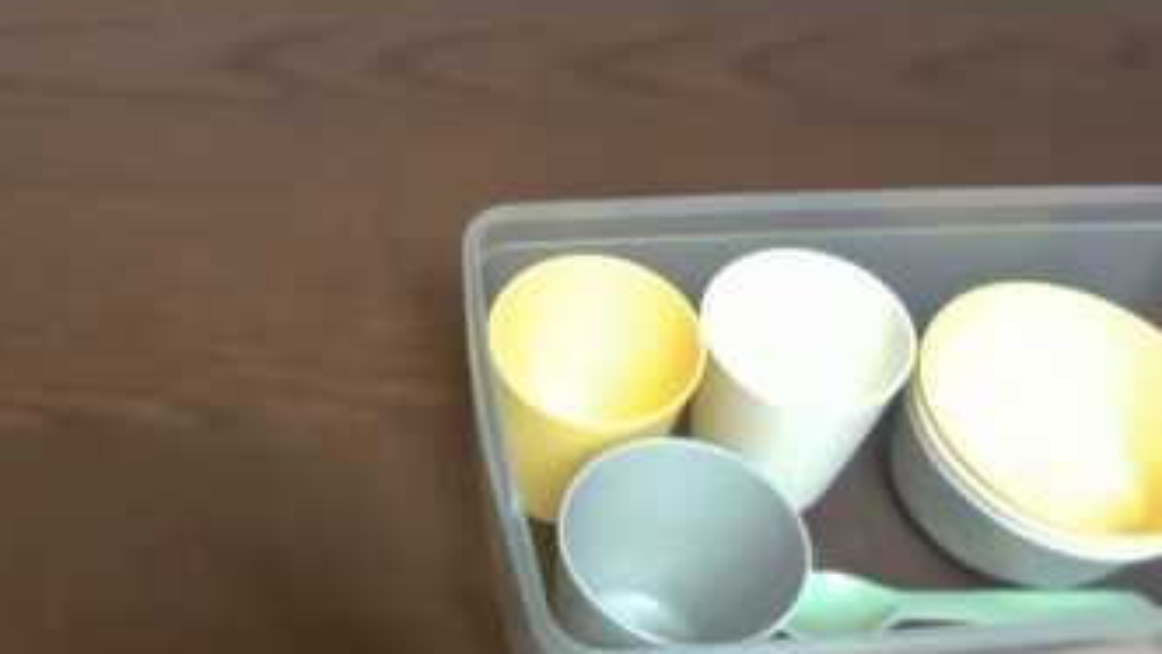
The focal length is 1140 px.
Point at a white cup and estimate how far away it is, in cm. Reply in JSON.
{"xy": [810, 333], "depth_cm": 41.6}
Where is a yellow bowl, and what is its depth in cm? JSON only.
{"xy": [1076, 407], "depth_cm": 45.3}
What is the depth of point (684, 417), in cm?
44.3
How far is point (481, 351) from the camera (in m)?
0.38
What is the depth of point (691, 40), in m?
0.66
